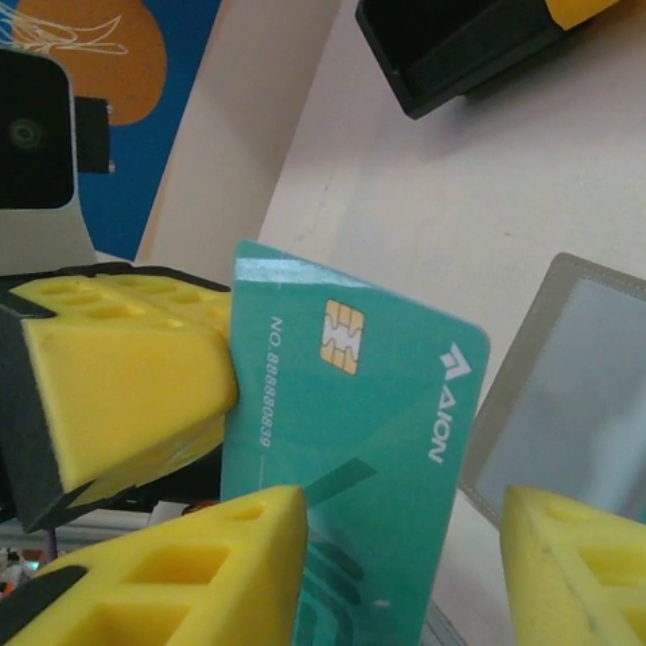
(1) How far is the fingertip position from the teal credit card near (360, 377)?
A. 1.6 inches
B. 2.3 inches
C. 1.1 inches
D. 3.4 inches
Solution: C
